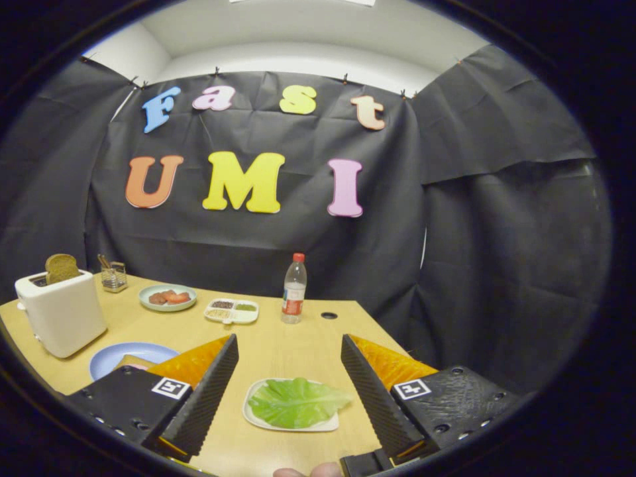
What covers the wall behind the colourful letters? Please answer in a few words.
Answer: Black fabric-like sheeting
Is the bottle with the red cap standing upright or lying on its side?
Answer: The bottle is standing upright.
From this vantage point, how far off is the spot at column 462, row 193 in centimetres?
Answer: 71.8
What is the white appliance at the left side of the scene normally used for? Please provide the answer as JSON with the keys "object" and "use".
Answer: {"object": "toaster", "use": "toasting slices of bread"}
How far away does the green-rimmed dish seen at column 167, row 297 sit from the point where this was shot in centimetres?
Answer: 54.4
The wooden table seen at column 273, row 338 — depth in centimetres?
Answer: 46.9
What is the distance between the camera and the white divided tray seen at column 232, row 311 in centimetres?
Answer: 56.4
